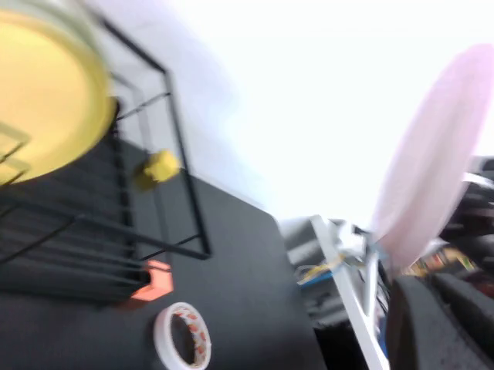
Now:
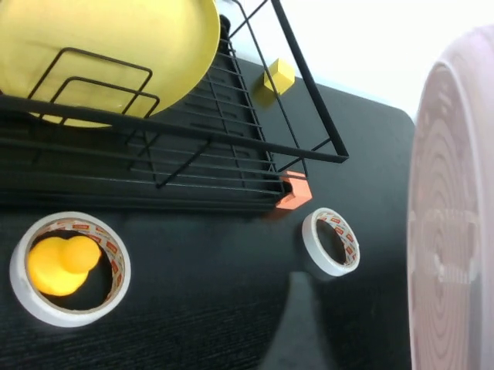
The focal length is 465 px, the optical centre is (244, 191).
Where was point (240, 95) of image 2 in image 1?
[118, 176]
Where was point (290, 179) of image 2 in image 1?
[152, 270]
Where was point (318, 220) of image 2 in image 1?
[174, 315]
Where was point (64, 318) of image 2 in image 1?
out of view
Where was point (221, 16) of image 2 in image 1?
[114, 98]
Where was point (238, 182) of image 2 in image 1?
[97, 265]
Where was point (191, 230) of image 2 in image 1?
[31, 312]
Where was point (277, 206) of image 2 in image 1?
[133, 296]
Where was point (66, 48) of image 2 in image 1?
out of view
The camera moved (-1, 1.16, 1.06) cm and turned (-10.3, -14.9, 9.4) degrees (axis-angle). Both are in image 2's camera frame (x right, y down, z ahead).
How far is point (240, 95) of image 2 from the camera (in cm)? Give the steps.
Match in image 1: (118, 176)
Lens distortion: small
Corrected for the turn = (118, 176) rotated by (10.3, 14.9, -9.4) degrees = (233, 104)
Parallax in y = 104 - 95 = 9 px, too small to triangulate
Depth by eye ~ 68.4 cm
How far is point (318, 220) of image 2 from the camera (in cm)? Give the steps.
Match in image 1: (174, 315)
Lens distortion: small
Corrected for the turn = (174, 315) rotated by (10.3, 14.9, -9.4) degrees = (310, 228)
Parallax in x = 310 - 318 = -8 px, too small to triangulate
Depth by eye ~ 66.0 cm
